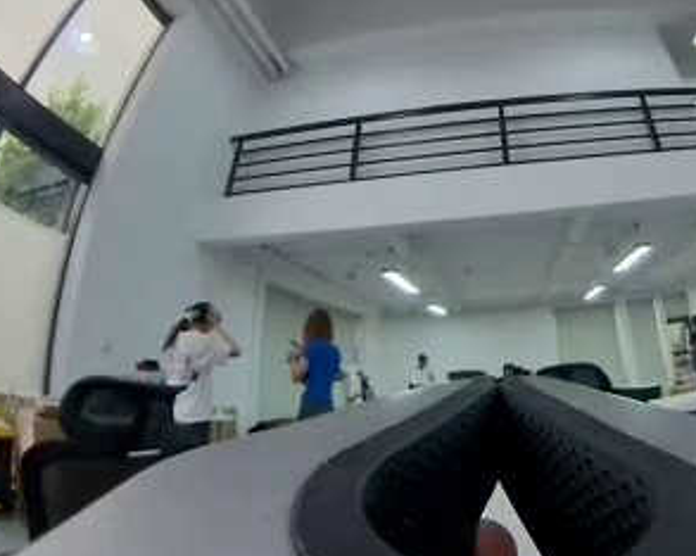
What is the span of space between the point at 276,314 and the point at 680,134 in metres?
5.302

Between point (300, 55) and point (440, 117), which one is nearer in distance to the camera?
point (440, 117)

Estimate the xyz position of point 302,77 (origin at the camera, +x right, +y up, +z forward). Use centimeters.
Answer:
(-70.8, 246.8, 426.8)

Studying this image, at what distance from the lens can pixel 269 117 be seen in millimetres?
4297

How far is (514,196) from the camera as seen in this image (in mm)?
2588

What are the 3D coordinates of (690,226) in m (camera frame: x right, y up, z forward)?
(4.068, 0.451, 2.998)

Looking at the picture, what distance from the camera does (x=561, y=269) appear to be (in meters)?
4.761

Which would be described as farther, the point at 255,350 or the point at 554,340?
the point at 554,340

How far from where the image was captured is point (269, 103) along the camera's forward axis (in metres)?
4.364

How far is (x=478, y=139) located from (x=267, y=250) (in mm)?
3043

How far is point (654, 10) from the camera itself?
2.284 meters

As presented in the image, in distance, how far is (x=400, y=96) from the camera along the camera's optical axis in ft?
11.775

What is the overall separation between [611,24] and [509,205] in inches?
112.96

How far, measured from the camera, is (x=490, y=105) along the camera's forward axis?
9.803 feet

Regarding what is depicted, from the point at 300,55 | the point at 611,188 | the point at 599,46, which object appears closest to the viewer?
the point at 611,188

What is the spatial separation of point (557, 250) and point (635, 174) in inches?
77.79

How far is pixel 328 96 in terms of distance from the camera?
3.998 metres

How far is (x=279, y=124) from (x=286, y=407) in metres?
3.621

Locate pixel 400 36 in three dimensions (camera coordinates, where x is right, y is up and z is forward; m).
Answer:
(0.436, 2.811, 3.643)

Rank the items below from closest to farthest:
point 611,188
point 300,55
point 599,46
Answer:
point 611,188, point 599,46, point 300,55

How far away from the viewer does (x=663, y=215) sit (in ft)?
9.249

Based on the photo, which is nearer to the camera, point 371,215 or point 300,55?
point 371,215

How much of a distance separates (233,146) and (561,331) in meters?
6.585
